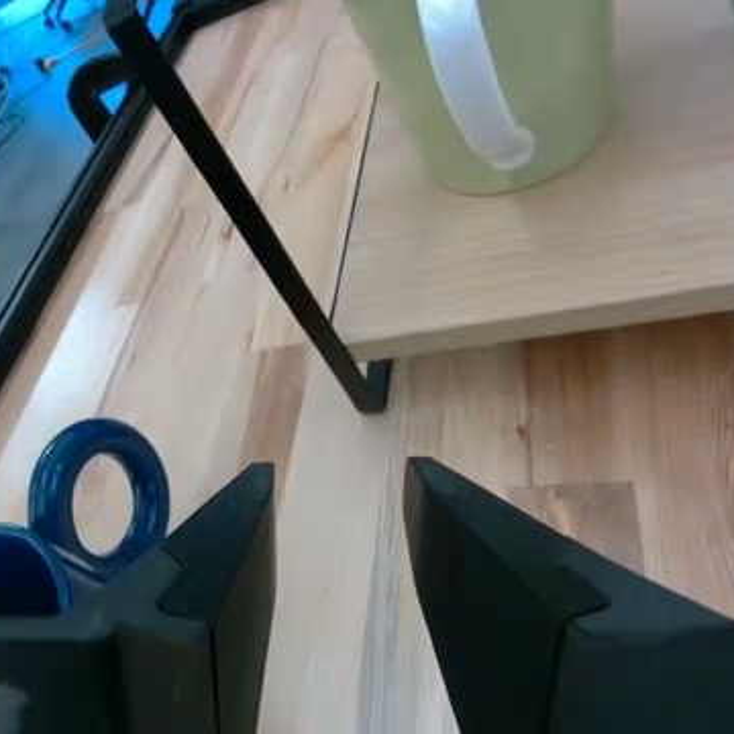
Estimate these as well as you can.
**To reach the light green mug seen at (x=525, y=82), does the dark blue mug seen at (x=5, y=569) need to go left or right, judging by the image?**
right

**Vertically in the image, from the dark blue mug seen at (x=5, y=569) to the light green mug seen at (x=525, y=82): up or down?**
up

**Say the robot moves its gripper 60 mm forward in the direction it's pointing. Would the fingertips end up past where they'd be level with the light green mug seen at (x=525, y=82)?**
no

